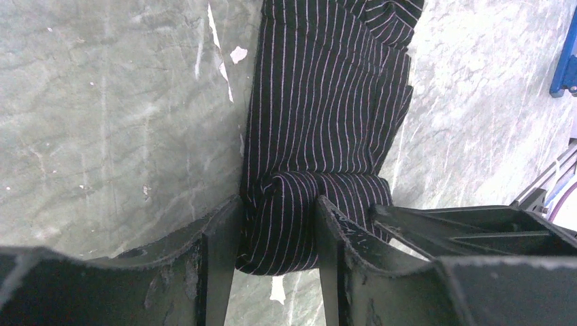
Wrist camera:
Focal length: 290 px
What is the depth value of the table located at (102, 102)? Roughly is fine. 11 centimetres
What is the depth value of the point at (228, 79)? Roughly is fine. 14 centimetres
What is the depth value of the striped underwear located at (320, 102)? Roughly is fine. 16 centimetres
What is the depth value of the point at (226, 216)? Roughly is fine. 13 centimetres
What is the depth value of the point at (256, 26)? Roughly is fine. 14 centimetres
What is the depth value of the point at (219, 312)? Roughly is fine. 13 centimetres
